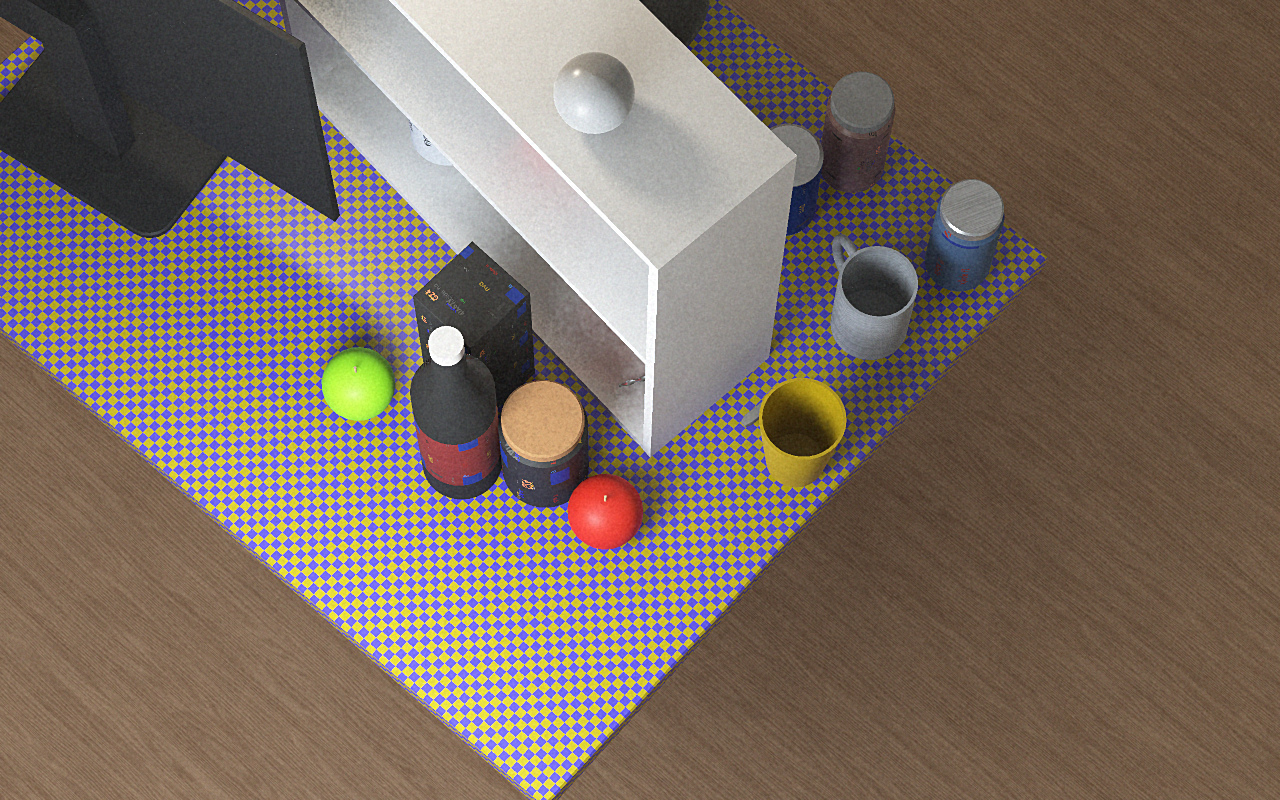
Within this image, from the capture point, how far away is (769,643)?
349.5 centimetres

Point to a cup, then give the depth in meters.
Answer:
(800, 429), 2.781 meters

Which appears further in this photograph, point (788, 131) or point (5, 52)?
point (5, 52)

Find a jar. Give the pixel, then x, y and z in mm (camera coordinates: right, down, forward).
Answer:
(857, 131), at (205, -253, 2757)

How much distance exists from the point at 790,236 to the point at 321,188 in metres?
0.477

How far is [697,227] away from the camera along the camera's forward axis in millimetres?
2380

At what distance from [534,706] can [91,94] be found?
71.0 cm

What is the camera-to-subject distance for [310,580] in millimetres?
2735

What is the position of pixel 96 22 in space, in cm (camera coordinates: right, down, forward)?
(-49.4, -34.3, 266.2)

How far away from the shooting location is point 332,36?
268.6 cm

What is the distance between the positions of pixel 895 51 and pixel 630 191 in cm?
145.7

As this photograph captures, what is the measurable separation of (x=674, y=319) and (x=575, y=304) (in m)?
0.339

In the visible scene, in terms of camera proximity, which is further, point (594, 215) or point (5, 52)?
point (5, 52)

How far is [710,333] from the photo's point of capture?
2.613m

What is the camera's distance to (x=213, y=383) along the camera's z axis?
2.805 metres

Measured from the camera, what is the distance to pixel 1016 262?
285.9 cm

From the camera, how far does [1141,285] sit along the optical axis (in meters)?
3.667

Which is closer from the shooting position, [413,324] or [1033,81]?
[413,324]

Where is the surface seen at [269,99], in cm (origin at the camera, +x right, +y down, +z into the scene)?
(-32.4, -26.3, 256.4)
